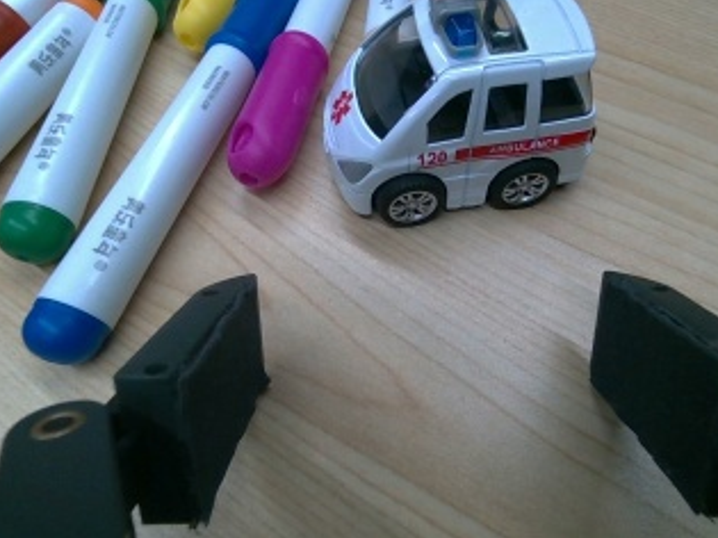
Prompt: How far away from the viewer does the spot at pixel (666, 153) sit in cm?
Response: 13.2 cm

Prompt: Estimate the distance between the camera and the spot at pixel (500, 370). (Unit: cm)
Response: 10.4 cm

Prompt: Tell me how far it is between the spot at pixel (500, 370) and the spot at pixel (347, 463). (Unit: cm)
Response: 3.7 cm

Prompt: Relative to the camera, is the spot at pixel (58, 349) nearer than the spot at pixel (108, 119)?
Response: Yes

